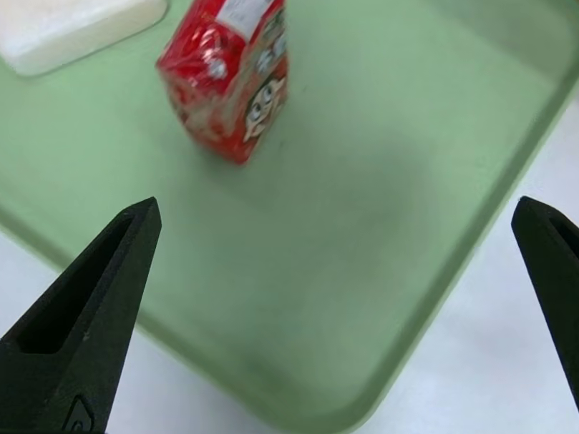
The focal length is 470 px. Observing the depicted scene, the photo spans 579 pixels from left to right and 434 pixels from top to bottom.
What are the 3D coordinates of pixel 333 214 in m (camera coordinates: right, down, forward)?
(0.022, -0.001, 0.236)

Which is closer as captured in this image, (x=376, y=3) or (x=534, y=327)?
(x=534, y=327)

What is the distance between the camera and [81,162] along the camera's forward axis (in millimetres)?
242

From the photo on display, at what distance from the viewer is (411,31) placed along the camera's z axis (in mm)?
253

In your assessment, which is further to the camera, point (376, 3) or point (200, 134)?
point (376, 3)

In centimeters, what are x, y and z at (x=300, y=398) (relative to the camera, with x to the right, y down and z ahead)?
(0.5, 8.8, 22.1)

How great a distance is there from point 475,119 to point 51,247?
0.228 m

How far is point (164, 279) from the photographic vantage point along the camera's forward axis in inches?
9.11

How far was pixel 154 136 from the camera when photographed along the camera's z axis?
24.4 centimetres

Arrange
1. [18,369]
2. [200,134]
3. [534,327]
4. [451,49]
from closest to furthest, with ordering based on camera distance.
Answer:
[18,369], [200,134], [534,327], [451,49]

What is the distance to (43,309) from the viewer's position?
81mm

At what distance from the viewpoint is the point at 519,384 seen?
0.735 feet

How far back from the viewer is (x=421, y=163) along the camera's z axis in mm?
240

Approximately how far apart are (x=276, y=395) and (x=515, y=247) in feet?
0.466

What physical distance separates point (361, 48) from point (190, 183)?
0.381 ft

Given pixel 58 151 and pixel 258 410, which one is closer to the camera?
pixel 258 410

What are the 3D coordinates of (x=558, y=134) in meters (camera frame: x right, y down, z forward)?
(0.145, -0.044, 0.248)

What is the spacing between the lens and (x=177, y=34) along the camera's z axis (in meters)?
0.155

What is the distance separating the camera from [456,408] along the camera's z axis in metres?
0.222

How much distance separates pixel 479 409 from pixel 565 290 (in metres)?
0.156

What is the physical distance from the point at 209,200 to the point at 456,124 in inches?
5.32

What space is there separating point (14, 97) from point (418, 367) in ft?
0.826

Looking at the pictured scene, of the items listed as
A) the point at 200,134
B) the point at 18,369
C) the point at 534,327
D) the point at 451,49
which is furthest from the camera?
the point at 451,49
